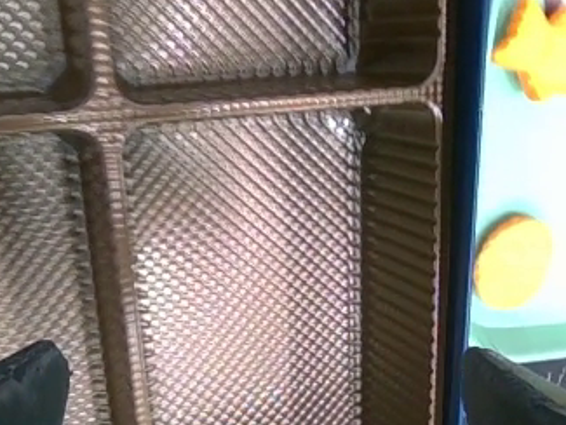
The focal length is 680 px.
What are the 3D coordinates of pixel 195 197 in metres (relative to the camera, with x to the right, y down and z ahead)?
(-0.030, -0.005, 0.234)

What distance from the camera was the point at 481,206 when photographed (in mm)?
298

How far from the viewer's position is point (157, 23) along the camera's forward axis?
219 mm

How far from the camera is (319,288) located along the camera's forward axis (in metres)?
0.259

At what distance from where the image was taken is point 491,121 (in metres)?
0.289

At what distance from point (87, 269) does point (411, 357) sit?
4.60 inches

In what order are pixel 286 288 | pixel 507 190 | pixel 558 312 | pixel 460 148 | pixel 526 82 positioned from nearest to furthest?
1. pixel 460 148
2. pixel 286 288
3. pixel 526 82
4. pixel 507 190
5. pixel 558 312

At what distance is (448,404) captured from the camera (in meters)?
0.230

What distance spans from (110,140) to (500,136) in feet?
0.590

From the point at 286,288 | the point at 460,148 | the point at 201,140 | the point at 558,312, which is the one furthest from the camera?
the point at 558,312

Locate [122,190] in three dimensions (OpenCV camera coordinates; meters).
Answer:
(-0.043, -0.006, 0.181)

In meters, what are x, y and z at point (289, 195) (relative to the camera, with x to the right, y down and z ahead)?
(0.002, -0.006, 0.246)

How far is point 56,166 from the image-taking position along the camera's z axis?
21.6 centimetres

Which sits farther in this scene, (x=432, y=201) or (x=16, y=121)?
(x=432, y=201)

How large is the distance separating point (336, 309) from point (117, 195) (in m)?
0.114

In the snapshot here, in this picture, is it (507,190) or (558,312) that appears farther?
(558,312)

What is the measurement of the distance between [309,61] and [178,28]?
0.153 feet

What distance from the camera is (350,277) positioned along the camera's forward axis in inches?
10.36

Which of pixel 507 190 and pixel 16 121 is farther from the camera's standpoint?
pixel 507 190

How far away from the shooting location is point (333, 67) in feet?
0.799

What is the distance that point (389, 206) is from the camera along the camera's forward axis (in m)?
0.242

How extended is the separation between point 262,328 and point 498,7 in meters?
0.155
